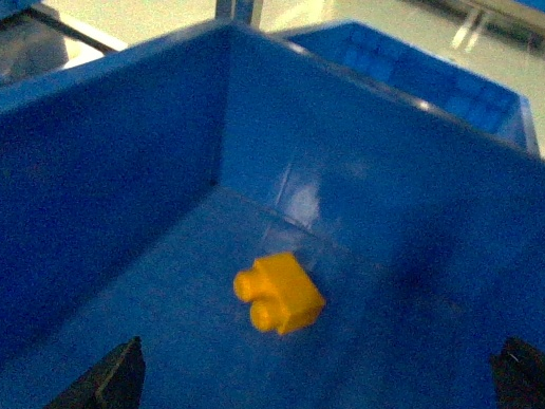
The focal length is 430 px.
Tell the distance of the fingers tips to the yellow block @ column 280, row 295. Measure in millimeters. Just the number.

248

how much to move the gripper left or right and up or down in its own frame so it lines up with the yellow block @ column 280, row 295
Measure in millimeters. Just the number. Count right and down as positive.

(-7, 130)

